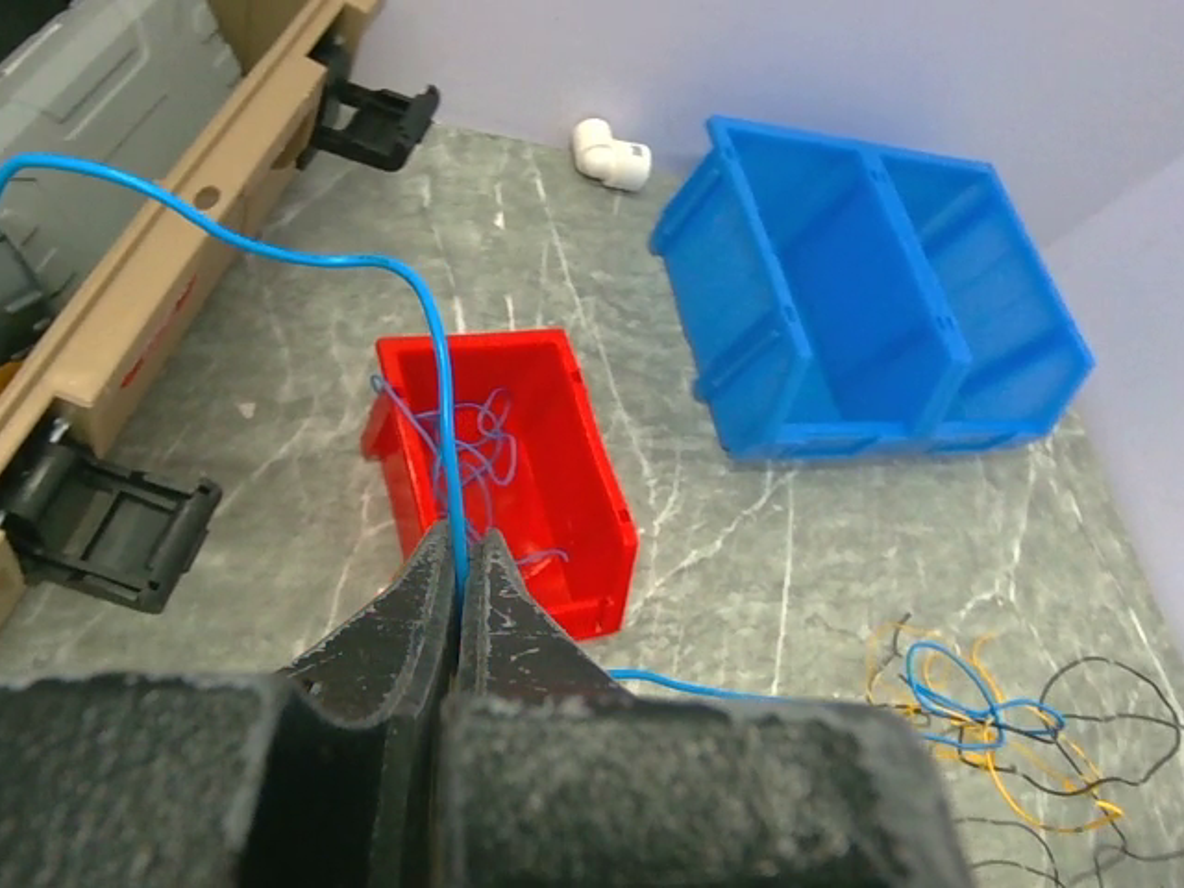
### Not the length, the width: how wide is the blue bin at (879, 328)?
Maybe 31.7 cm.

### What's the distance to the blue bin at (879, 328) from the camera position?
Close to 61.8 cm.

